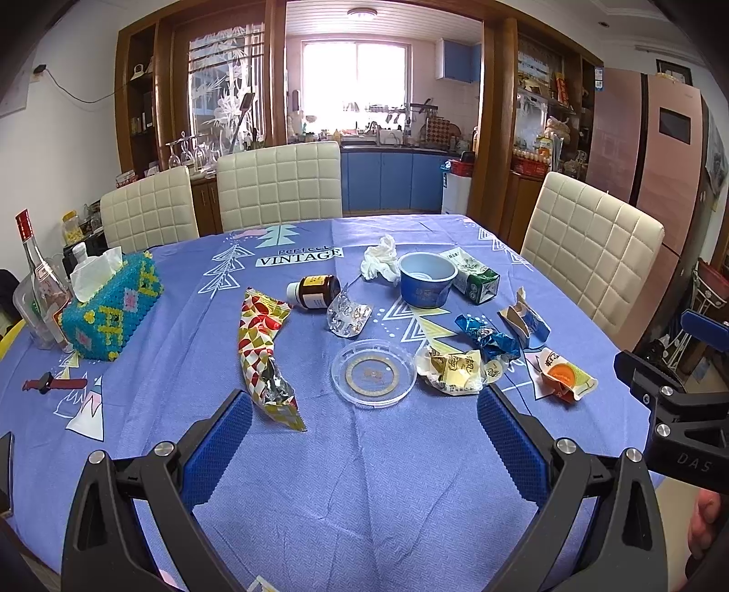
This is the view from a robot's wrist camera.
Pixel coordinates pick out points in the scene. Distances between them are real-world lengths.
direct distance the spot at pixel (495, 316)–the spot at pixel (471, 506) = 26.7 cm
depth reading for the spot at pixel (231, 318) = 36.7 cm
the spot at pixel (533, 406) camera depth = 24.7 cm
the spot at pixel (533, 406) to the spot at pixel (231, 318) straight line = 39.9 cm
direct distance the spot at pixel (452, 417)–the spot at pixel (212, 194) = 156.2 cm
